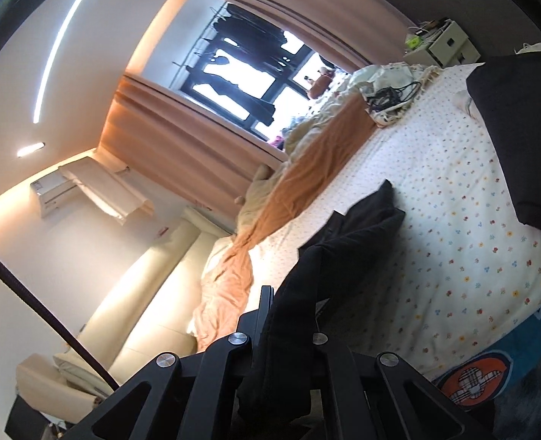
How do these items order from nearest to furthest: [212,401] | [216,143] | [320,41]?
[212,401] → [320,41] → [216,143]

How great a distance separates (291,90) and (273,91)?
20.7 centimetres

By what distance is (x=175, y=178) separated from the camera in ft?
7.527

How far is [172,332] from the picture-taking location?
1.349 m

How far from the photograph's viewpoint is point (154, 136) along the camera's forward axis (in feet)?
6.918

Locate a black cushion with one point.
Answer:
(526, 136)

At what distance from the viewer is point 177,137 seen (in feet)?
6.763

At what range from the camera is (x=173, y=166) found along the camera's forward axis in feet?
7.315

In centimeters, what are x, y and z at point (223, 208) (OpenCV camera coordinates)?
(-47.6, -12.2, 239.4)

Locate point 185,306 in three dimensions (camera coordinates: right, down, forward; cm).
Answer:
(-61.8, 60.6, 156.0)

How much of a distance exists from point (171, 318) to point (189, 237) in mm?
948

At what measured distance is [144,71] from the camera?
183.5 centimetres

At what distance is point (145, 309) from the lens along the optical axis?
56.20 inches

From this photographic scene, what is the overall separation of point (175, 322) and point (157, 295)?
0.262 metres

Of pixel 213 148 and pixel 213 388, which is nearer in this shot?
pixel 213 388

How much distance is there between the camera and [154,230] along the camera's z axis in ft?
6.818

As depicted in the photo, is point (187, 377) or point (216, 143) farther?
point (216, 143)

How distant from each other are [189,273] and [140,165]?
1335 millimetres
